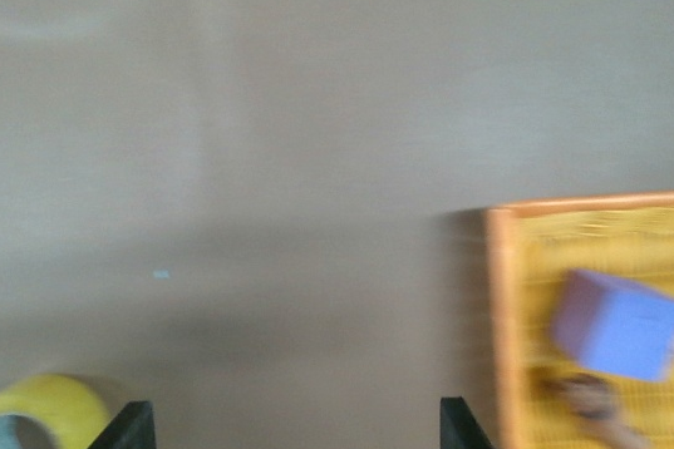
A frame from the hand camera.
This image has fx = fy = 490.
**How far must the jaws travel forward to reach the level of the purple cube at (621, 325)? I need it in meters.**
0.172 meters.

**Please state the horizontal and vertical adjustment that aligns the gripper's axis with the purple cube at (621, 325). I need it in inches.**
Right by 8.6 inches; down by 1.1 inches.

